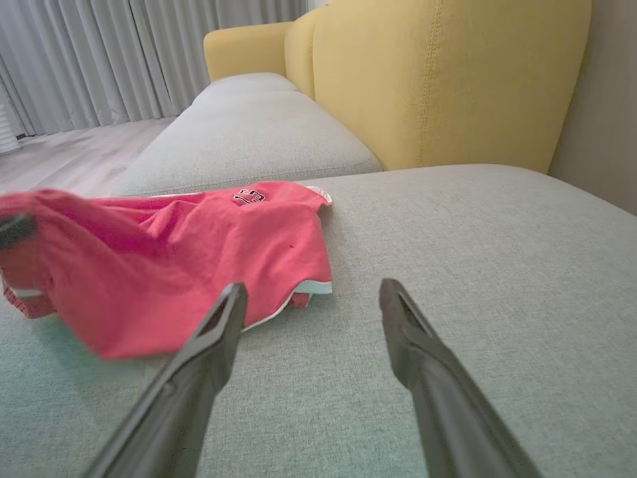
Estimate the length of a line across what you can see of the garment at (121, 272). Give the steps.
Physical size ≈ 20.7 cm
Opposite edges: (2, 276), (330, 266)
Size in pixels = √((330 − 2)² + (276 − 266)²) = 328 px
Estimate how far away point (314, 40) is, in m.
1.374
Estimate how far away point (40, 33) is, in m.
2.812
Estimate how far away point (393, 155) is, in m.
0.669
